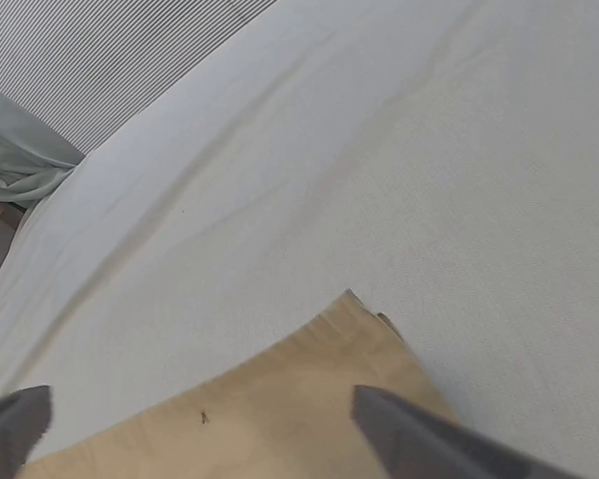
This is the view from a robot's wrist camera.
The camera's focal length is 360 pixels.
What's farther from the viewpoint: point <84, 245> or point <61, 204>?
I think point <61, 204>.

How far apart, point to point, are point <530, 285> and point <493, 373>?
approx 51 millimeters

If you measured straight from point <276, 347> to point <84, 245> with a ruler, what would you get?
The distance is about 491 millimeters.

Please tell me whether point <117, 227> or point <338, 427> is farther from the camera.
Point <117, 227>, it's more distant.

